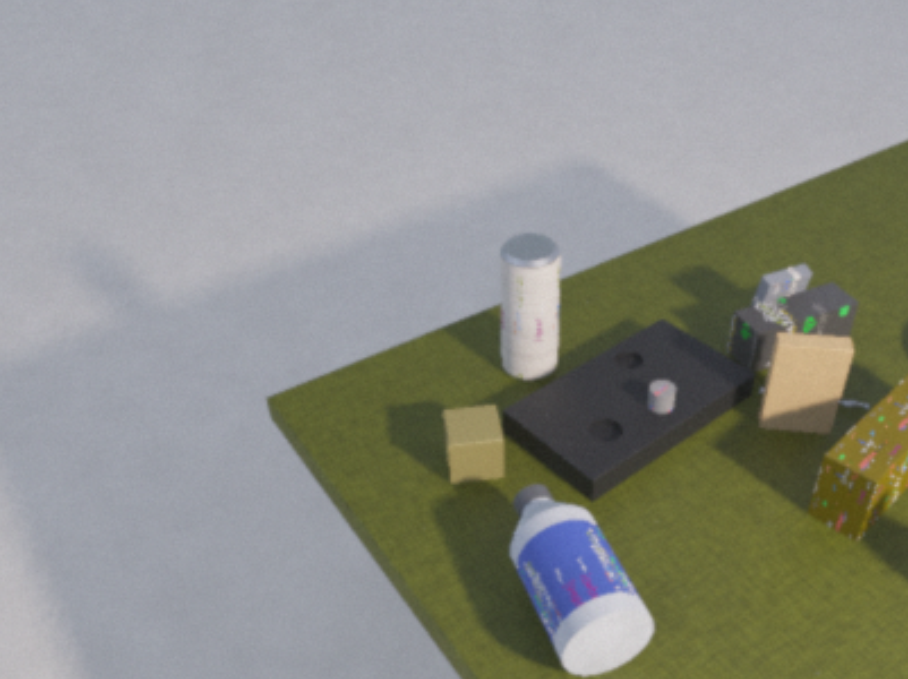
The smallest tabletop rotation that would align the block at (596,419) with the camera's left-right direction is 38 deg.
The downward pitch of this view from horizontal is 37 deg.
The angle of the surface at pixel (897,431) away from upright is 90 deg.
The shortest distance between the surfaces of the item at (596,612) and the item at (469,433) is 60 millimeters.
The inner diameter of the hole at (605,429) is 28 millimeters.
